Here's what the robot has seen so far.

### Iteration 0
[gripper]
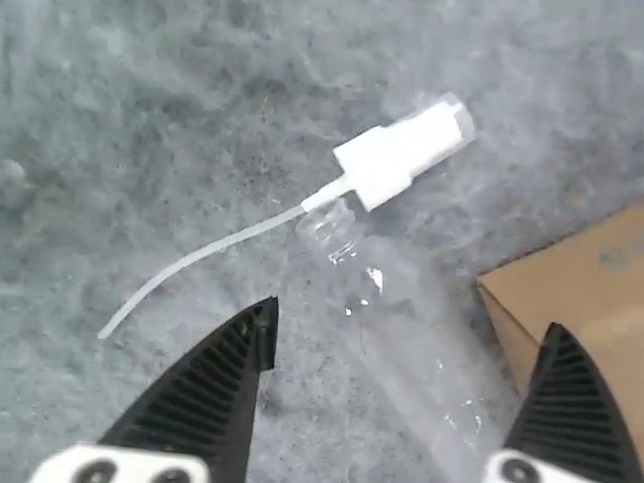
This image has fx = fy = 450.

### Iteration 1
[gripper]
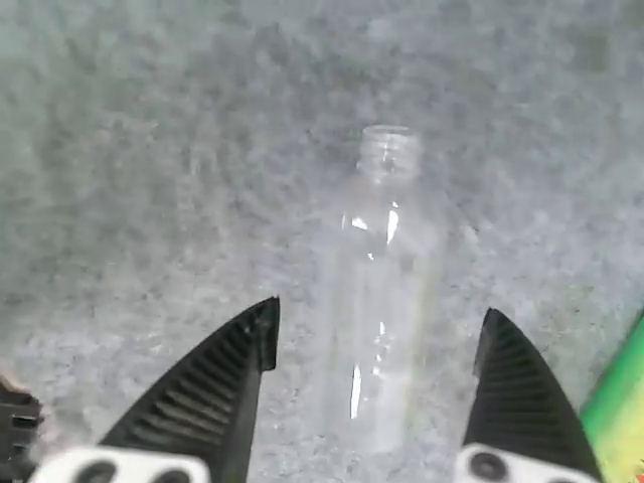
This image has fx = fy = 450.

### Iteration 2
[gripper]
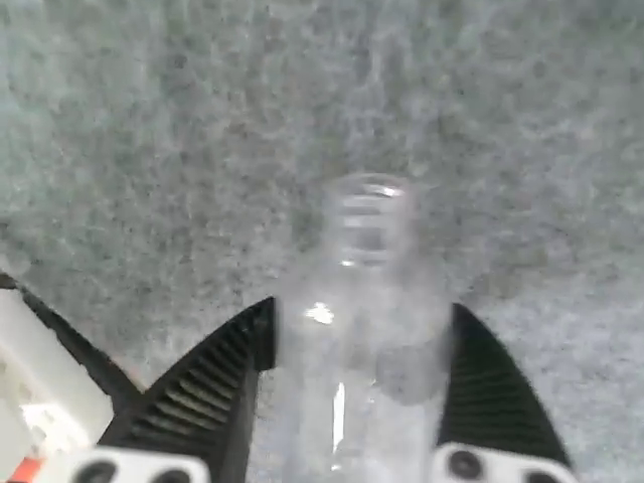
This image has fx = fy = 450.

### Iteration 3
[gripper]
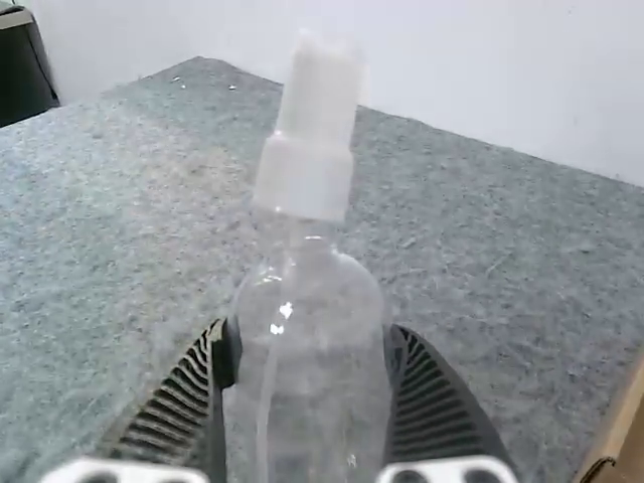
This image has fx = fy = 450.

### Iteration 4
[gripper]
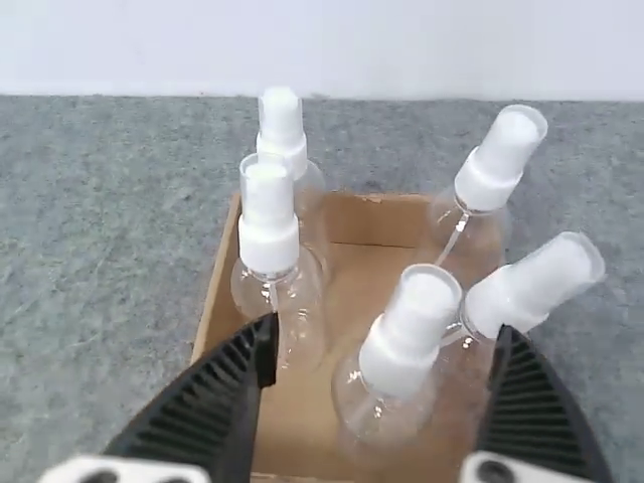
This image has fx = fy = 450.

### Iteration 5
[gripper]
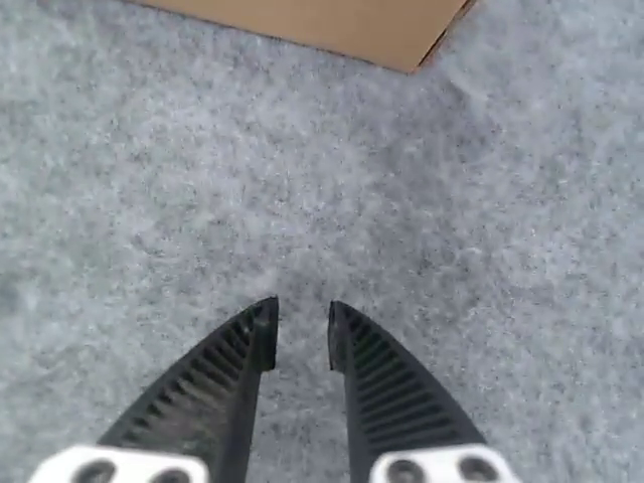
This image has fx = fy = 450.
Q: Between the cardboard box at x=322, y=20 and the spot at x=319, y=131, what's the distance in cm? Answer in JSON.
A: {"answer_cm": 3.5}
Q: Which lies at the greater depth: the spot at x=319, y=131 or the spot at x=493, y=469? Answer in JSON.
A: {"answer": "spot at x=319, y=131"}
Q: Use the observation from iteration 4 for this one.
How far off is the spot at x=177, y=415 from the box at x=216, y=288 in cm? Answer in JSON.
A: {"answer_cm": 20.3}
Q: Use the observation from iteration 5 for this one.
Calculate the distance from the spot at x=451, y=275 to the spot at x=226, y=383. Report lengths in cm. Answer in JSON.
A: {"answer_cm": 9.3}
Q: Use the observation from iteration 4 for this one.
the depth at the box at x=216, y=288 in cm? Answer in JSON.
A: {"answer_cm": 28.7}
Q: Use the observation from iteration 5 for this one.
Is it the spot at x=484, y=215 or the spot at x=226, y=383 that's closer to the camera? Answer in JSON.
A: {"answer": "spot at x=226, y=383"}
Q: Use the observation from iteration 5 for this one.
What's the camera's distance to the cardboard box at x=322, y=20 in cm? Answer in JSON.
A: {"answer_cm": 14.7}
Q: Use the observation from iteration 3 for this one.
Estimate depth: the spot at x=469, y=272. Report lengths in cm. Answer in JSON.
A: {"answer_cm": 28.7}
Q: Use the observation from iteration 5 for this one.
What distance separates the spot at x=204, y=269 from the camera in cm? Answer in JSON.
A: {"answer_cm": 14.3}
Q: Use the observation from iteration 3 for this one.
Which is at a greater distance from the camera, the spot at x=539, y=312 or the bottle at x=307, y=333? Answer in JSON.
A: {"answer": "spot at x=539, y=312"}
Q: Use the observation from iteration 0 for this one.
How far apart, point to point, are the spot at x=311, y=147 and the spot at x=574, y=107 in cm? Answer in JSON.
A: {"answer_cm": 8.8}
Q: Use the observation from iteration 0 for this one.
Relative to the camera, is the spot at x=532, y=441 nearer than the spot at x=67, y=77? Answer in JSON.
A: {"answer": true}
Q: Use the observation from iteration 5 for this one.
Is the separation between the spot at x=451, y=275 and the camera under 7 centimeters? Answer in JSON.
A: {"answer": false}
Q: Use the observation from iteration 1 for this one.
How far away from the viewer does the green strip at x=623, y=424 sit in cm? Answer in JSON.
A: {"answer_cm": 20.7}
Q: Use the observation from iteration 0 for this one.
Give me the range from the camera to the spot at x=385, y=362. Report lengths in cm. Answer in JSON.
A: {"answer_cm": 17.9}
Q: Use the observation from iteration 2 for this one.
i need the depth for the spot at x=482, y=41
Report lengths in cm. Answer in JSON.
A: {"answer_cm": 10.2}
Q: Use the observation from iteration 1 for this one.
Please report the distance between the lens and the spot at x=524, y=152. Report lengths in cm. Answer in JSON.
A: {"answer_cm": 16.6}
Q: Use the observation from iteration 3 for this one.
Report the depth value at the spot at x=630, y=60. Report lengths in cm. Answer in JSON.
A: {"answer_cm": 33.7}
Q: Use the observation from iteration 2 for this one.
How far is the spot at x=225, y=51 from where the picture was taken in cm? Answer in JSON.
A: {"answer_cm": 10.8}
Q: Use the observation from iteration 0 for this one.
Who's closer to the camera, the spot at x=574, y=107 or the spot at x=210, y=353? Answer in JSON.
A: {"answer": "spot at x=210, y=353"}
